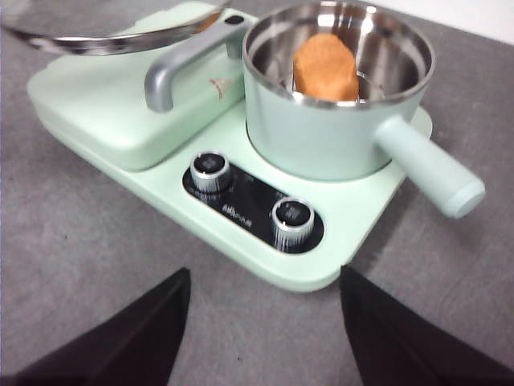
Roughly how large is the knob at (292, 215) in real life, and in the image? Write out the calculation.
True size: about 3.7 cm
Edges: (290, 197), (296, 245)
Apparent size = sqrt((296 - 290)^2 + (245 - 197)^2) = 48 px
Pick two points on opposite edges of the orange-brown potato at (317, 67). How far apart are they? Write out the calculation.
True size: about 5.2 cm
Edges: (293, 67), (355, 67)
Apparent size = 355 - 293 = 62 px
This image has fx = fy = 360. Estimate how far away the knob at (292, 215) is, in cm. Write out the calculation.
Distance from the camera = focal length * true size / apparent size = 360 * 3.7 / 48 = 27.8 cm
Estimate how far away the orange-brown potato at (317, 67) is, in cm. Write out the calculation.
Distance from the camera = focal length * true size / apparent size = 360 * 5.2 / 62 = 30.2 cm
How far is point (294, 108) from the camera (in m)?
0.269
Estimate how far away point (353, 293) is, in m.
0.102
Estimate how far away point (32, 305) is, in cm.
30.4
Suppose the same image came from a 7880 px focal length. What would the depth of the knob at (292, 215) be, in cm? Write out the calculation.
Distance from the camera = focal length * true size / apparent size = 7880 * 3.7 / 48 = 607.4 cm
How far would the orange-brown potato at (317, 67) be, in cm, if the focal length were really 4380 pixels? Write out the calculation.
Distance from the camera = focal length * true size / apparent size = 4380 * 5.2 / 62 = 367.4 cm
